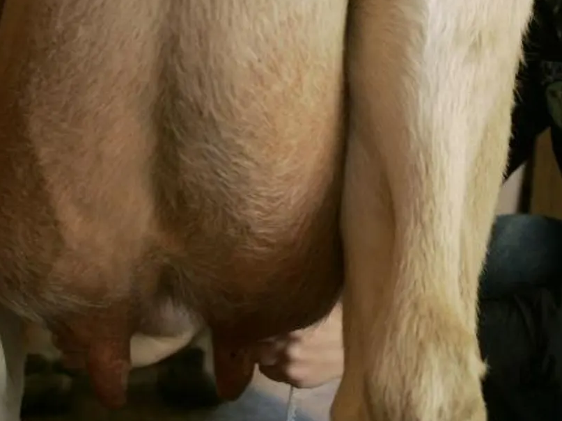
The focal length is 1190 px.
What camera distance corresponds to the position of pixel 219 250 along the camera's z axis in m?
0.95

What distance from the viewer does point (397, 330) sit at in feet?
2.86

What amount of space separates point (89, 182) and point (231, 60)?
15cm

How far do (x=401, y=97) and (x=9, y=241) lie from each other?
1.06ft

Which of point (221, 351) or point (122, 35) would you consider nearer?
point (122, 35)

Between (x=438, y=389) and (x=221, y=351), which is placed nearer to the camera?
(x=438, y=389)

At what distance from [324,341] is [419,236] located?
1.03ft

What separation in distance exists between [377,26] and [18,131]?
10.8 inches

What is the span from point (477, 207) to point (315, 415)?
1177 mm

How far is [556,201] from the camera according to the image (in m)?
2.98

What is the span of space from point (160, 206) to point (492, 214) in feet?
0.87

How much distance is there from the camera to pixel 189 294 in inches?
39.7

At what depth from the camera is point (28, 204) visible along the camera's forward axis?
912 millimetres

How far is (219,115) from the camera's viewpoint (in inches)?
34.3

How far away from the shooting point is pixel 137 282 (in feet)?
3.23

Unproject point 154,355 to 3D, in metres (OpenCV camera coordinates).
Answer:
(-0.16, 0.19, 1.55)

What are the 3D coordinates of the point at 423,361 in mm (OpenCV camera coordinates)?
(105, 111, 869)

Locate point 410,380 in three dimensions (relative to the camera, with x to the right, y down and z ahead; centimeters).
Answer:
(10, 12, 87)

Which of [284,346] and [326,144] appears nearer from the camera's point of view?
[326,144]

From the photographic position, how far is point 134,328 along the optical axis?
1.05m

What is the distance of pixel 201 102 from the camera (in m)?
0.87
